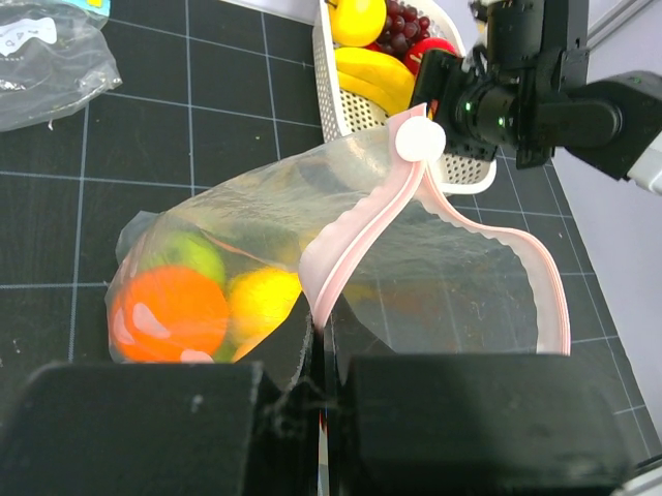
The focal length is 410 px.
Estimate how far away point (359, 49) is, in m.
0.53
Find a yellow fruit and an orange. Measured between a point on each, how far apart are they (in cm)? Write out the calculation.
Yellow fruit: pixel (357, 20), depth ≈ 50.1 cm
Orange: pixel (184, 322), depth ≈ 29.1 cm
Gap across the image ≈ 36.5 cm
Depth gap = 50.1 - 29.1 = 21.0 cm
Total distance = sqrt(gap across the image^2 + depth gap^2) = sqrt(36.5^2 + 21.0^2) = 42.1 cm
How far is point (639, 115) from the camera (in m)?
0.27
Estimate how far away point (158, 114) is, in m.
0.45
